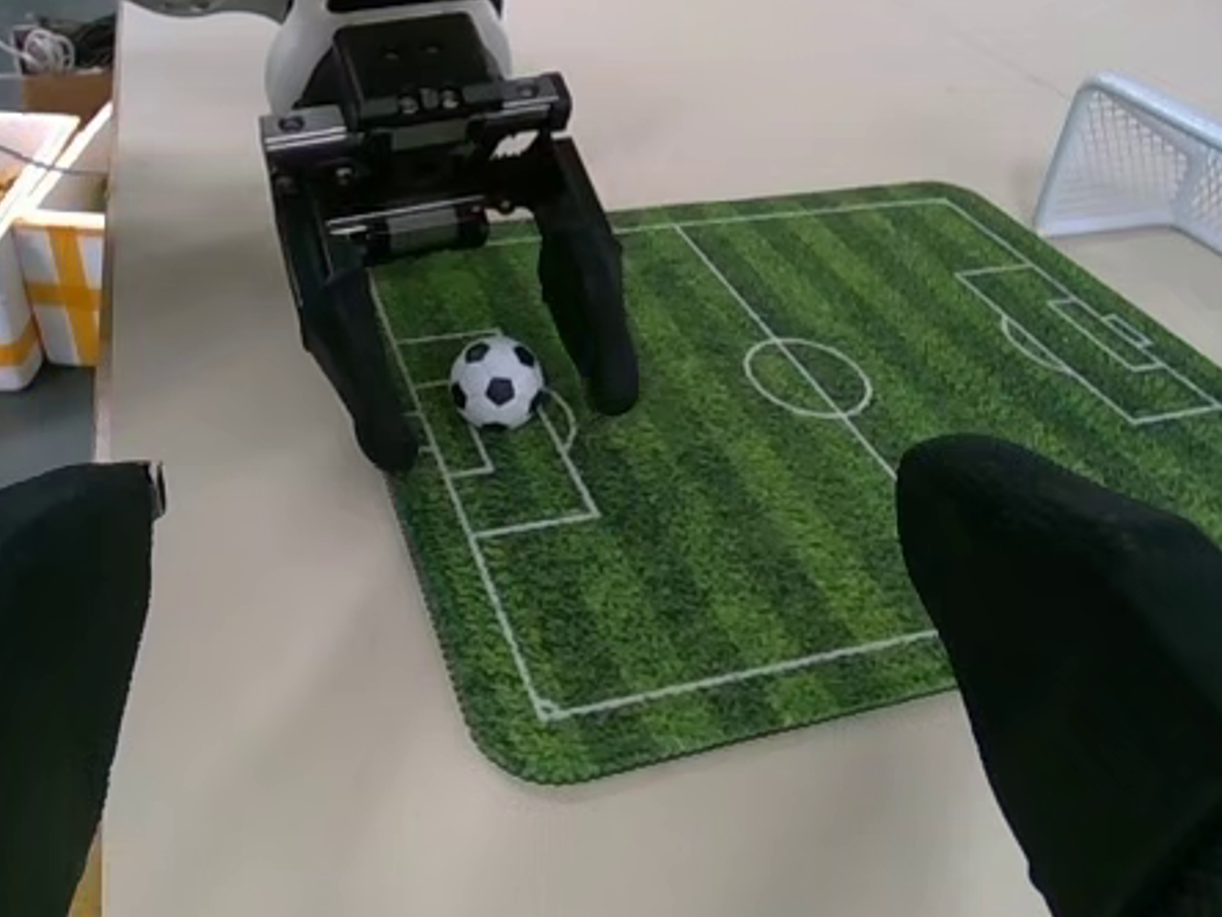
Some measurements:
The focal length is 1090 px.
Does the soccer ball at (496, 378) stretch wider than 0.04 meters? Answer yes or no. No.
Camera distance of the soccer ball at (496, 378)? Around 26.2 centimeters.
